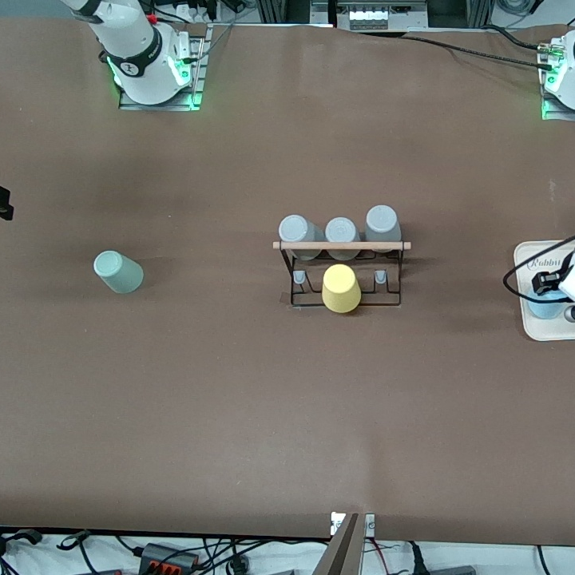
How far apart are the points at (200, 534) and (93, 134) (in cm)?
93.6
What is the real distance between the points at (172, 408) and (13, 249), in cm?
52.2
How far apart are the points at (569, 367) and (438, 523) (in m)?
0.403
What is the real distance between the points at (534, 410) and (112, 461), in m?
0.829
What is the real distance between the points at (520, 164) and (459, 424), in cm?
61.3
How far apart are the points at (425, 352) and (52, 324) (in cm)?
78.3
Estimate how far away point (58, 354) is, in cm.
107.0
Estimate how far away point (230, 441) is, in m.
1.015
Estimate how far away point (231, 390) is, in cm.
104.9
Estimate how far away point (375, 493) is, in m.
0.980
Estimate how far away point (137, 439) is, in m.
1.016
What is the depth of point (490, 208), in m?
1.184
